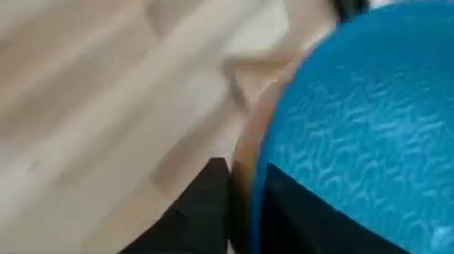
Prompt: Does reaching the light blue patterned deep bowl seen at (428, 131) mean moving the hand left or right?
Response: right

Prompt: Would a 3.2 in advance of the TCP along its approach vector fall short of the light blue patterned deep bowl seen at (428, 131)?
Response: no

